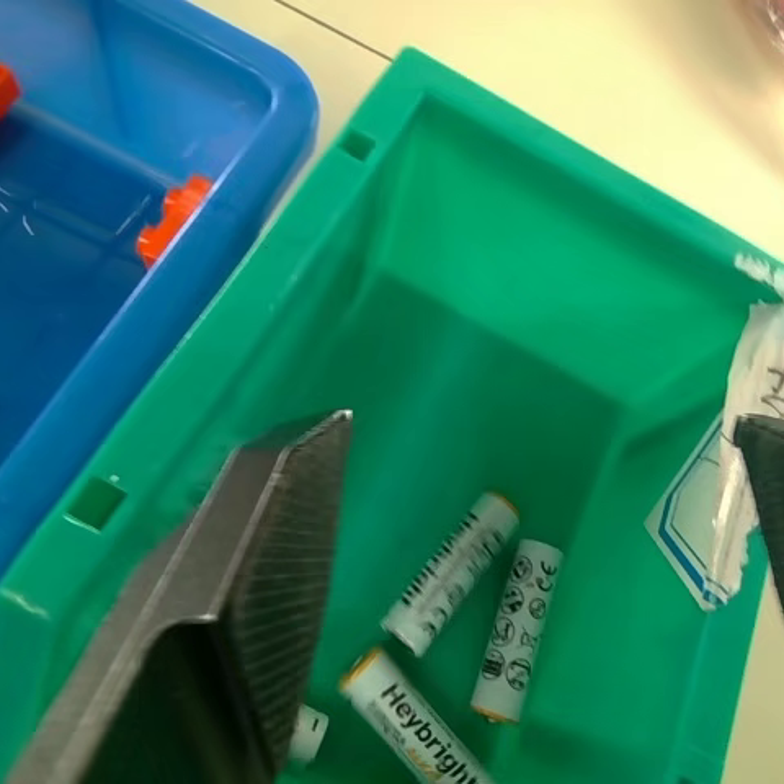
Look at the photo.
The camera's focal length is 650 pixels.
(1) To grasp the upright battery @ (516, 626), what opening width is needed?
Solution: 1.4 cm
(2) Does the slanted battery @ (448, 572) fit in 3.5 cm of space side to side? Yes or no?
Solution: Yes
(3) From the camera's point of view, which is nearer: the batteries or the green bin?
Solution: The batteries
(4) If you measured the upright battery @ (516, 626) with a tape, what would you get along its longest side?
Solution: 5.2 cm
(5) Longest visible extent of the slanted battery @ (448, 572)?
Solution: 5.1 cm
